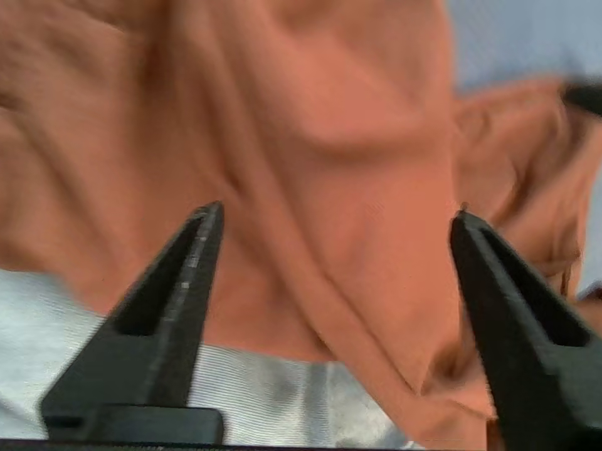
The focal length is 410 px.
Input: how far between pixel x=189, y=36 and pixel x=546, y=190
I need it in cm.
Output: Looks like 26.8 cm.
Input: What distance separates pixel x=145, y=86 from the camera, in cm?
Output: Depth: 19.8 cm.
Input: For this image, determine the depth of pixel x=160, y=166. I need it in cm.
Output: Looks like 20.6 cm.
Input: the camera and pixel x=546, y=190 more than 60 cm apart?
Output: no
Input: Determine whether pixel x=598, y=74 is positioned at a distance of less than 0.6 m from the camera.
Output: yes
